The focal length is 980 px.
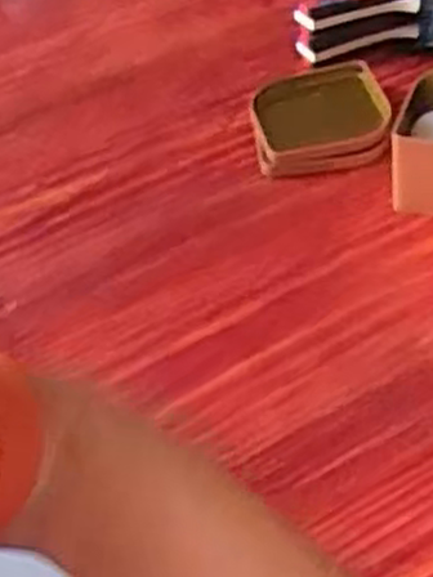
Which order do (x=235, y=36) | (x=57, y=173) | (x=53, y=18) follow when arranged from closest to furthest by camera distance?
(x=57, y=173)
(x=235, y=36)
(x=53, y=18)

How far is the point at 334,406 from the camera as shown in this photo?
21.98 inches

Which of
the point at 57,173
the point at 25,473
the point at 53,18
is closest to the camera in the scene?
the point at 25,473

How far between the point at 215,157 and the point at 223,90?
0.094m

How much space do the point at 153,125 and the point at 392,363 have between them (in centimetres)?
32.2

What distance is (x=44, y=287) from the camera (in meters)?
0.667

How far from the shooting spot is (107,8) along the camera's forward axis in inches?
37.74

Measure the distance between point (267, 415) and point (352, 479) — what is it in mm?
68

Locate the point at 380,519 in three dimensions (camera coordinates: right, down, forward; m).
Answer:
(0.085, 0.119, 0.502)

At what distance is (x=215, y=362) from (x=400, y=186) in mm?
179

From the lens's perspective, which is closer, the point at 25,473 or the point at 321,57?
the point at 25,473

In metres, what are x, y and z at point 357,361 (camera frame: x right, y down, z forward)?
(0.084, 0.043, 0.575)

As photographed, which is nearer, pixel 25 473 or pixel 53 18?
pixel 25 473

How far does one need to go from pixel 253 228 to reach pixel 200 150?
0.106 metres

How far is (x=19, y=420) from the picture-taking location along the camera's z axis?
34.0cm

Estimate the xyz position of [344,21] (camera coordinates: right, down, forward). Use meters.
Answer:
(0.107, -0.223, 0.804)

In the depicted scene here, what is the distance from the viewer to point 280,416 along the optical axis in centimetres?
56.4

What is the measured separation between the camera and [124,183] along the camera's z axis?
743mm

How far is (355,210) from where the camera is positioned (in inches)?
26.73

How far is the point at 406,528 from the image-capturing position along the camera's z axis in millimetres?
494

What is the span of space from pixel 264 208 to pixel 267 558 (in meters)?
0.403

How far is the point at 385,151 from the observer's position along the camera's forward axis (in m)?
0.705
